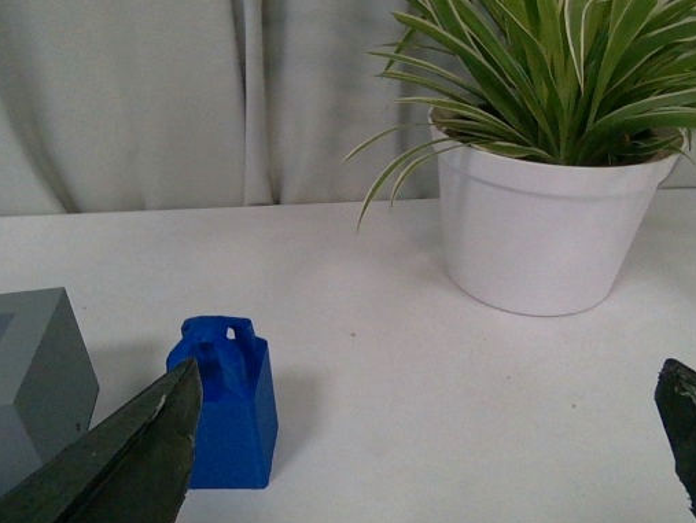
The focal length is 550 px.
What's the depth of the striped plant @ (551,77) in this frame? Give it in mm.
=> 358 mm.
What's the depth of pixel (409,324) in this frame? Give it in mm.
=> 427 mm.
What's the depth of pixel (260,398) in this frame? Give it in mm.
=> 287 mm.
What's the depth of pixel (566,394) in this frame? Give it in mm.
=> 359 mm.
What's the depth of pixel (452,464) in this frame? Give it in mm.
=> 314 mm.
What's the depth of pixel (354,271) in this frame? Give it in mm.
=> 495 mm.
